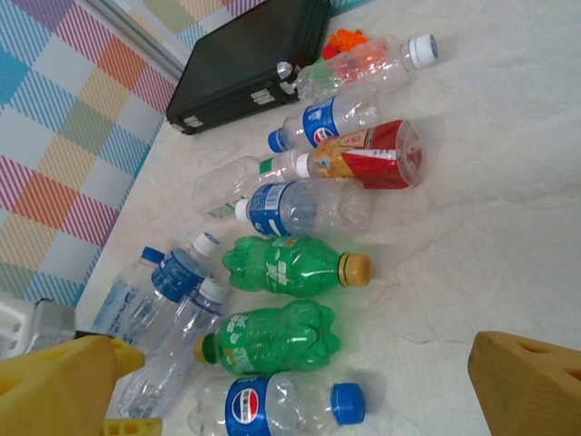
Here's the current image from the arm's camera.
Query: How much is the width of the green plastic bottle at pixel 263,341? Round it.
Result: I'd estimate 6cm.
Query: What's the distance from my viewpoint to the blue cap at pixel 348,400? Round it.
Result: Approximately 27cm.
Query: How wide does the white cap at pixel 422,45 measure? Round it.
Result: Just about 3cm.
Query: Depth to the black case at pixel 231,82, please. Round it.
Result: I'd estimate 55cm.
